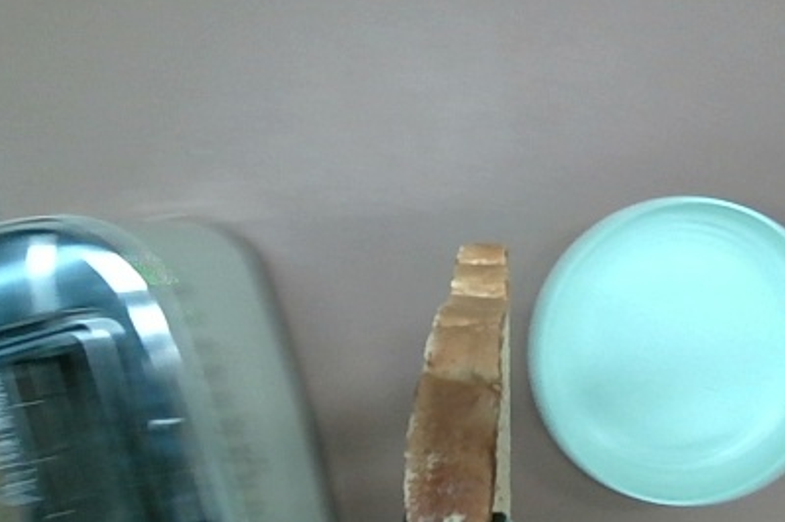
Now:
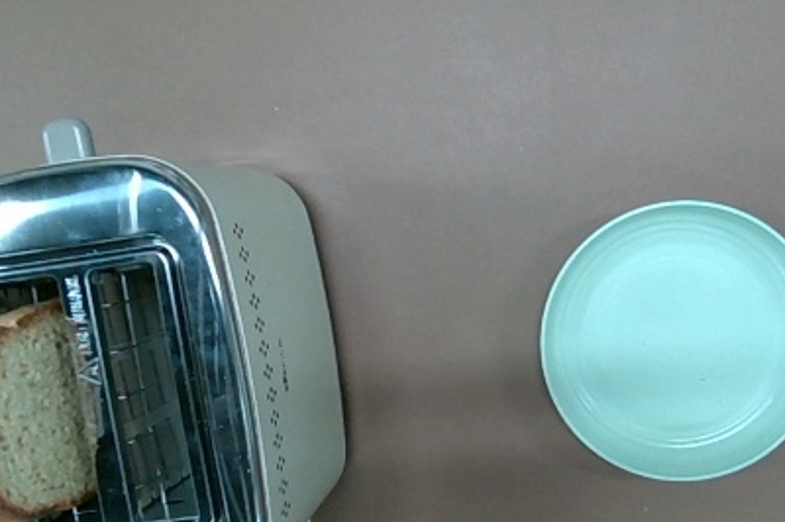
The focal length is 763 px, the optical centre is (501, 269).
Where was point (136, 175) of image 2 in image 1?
[46, 241]
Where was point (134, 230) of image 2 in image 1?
[50, 308]
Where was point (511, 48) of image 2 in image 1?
[457, 55]
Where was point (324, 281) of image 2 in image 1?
[279, 338]
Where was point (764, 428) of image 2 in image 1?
[782, 432]
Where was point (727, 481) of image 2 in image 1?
[749, 495]
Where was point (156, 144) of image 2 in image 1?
[64, 204]
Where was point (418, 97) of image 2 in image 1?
[361, 119]
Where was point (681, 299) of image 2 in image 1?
[676, 305]
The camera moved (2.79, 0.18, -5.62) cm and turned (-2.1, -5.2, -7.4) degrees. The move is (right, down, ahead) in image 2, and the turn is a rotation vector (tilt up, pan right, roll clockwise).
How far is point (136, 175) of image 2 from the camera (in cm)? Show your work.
In image 1: (46, 241)
Lens distortion: small
With the camera's turn undone = (46, 241) rotated by (2.1, 5.2, 7.4) degrees = (142, 163)
Parallax in y = 163 - 175 = -12 px
Pixels from centre = 163 - 269 = -106 px
Depth = (focal length * move down - pixels from centre * move ahead) / parallax = (763 * 0.18 - (-106) * (-5.62)) / (-12) = (137.34 - 595.72) / (-12) = -458.38 / (-12) = 38.2 cm
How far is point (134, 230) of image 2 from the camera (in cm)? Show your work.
In image 1: (50, 308)
Lens distortion: small
With the camera's turn undone = (50, 308) rotated by (2.1, 5.2, 7.4) degrees = (139, 228)
Parallax in x = 139 - 134 = 5 px, too small to triangulate
Depth by eye ≈ 37.8 cm
